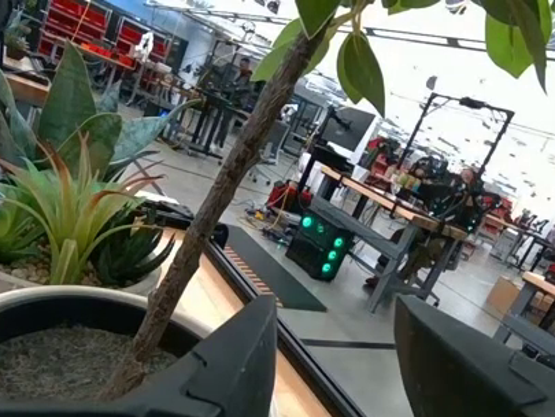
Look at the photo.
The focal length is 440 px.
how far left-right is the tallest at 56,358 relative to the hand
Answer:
left 0.111m
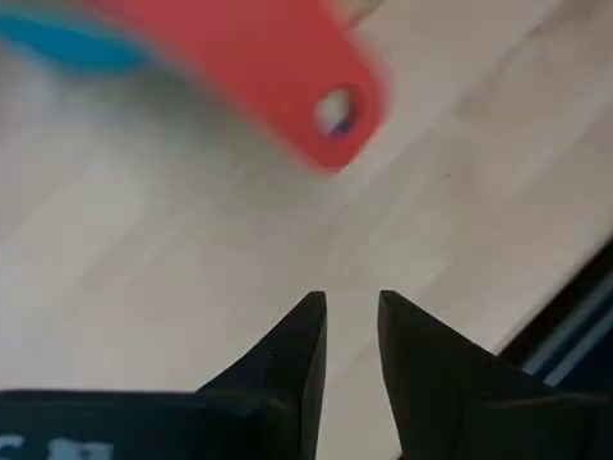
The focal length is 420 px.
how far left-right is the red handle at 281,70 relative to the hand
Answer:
left 0.018m
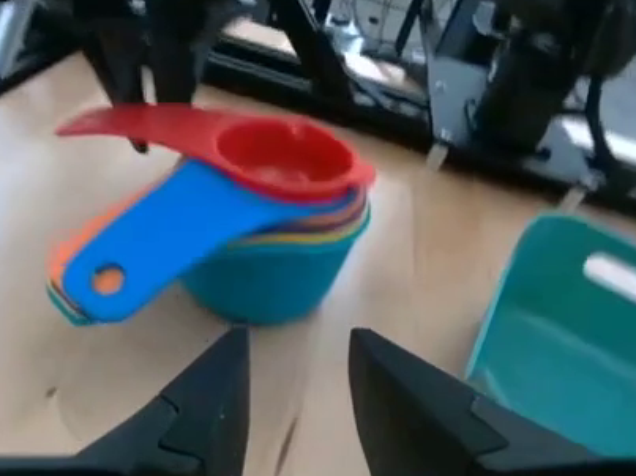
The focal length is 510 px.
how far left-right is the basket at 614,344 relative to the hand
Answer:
right 0.170m
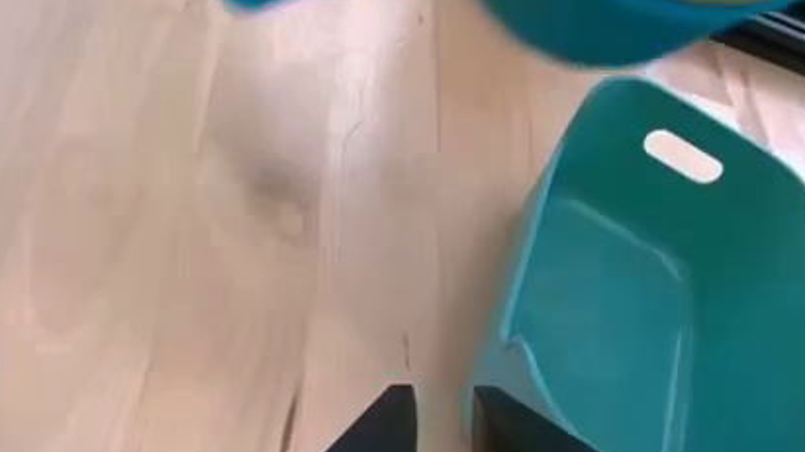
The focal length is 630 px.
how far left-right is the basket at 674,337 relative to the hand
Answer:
right 0.111m
